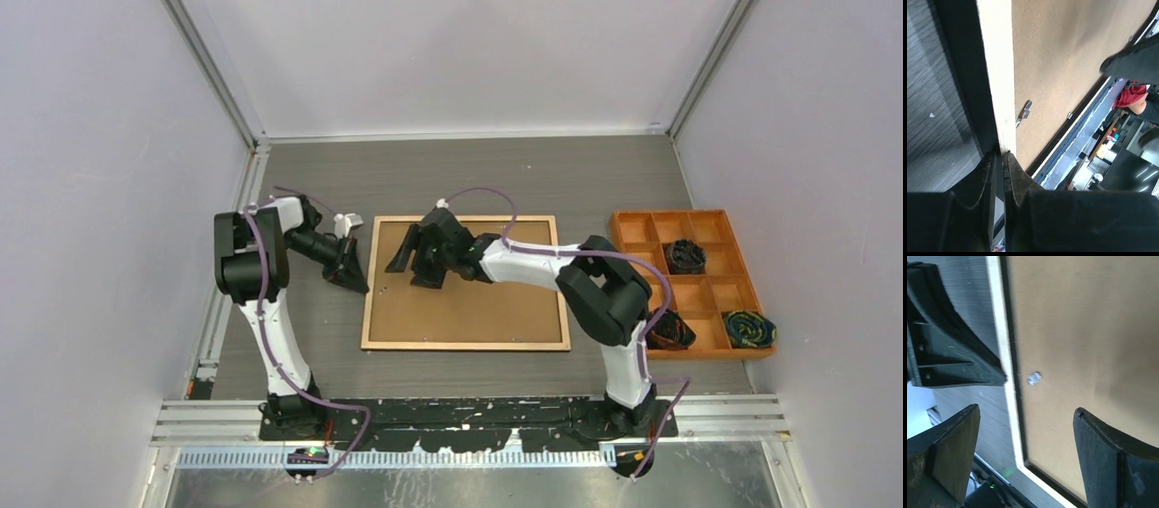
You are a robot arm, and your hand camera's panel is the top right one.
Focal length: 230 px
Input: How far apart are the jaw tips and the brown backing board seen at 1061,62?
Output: about 9.4 centimetres
